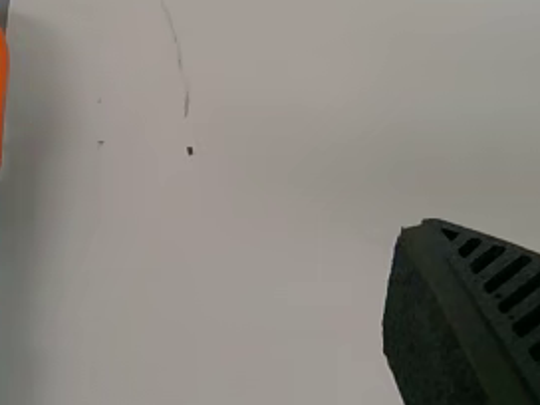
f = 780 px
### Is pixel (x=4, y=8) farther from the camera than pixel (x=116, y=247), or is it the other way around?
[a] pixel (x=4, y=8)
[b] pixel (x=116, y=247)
[a] pixel (x=4, y=8)

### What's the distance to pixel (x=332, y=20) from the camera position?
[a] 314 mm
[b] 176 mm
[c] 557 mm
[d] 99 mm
[c] 557 mm

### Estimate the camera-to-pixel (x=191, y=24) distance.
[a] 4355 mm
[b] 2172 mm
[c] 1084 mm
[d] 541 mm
[d] 541 mm

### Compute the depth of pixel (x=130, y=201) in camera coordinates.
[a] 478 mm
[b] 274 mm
[a] 478 mm

